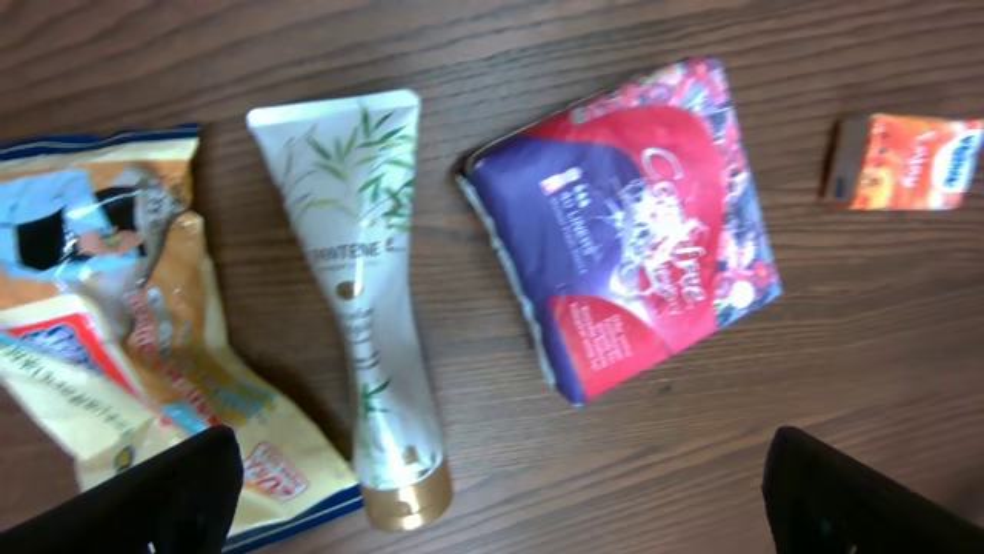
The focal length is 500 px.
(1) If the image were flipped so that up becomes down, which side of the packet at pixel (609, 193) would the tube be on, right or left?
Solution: left
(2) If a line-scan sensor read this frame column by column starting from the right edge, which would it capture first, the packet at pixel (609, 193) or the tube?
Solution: the packet
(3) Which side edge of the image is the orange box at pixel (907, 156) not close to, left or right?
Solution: left
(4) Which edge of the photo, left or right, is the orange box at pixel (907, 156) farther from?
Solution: left
